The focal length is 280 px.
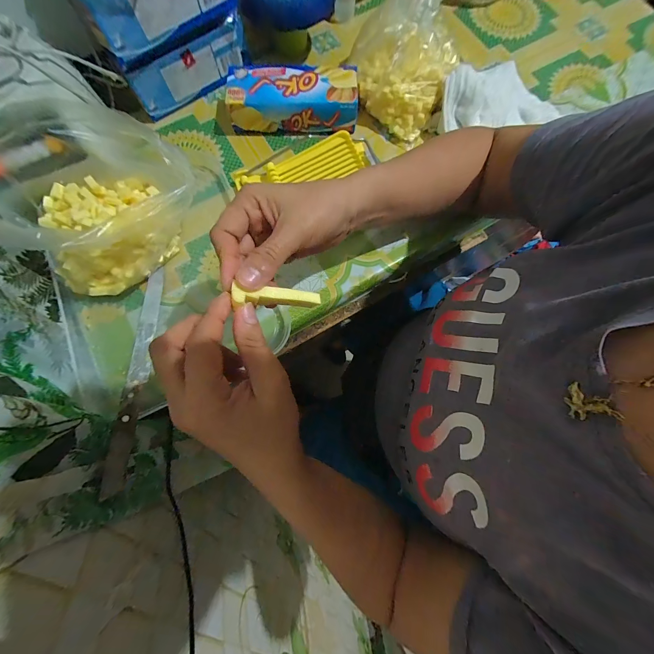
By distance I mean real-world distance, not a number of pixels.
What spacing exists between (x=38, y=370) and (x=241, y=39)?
503 millimetres

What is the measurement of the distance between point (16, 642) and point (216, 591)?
0.216 m

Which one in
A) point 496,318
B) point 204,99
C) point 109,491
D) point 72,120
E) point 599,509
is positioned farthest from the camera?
point 204,99

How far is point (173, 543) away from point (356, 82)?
61.7cm

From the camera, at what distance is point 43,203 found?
0.320m

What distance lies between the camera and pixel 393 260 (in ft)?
1.203

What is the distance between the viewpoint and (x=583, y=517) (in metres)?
0.141

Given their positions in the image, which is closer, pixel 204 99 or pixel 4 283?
pixel 4 283

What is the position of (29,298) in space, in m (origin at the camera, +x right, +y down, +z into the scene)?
(-0.317, -0.030, 0.299)

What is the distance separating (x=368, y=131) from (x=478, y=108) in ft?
0.482

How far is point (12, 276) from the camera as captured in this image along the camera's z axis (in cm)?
27.5

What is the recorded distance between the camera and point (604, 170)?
19.6cm

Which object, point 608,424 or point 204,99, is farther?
point 204,99

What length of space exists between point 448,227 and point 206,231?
0.324 meters

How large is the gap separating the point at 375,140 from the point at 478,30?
0.278m

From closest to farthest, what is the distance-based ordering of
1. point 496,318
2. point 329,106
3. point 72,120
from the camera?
point 496,318 → point 72,120 → point 329,106

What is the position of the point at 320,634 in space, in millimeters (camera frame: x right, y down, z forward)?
(-11, 553, 505)

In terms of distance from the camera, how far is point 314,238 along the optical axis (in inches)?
8.30

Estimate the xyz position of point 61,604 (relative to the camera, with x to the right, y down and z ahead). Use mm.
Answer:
(-182, 190, 192)

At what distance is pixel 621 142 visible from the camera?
18.9 centimetres

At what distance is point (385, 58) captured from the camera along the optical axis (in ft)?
1.271

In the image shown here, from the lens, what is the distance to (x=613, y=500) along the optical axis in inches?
5.28

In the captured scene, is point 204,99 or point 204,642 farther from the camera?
point 204,99
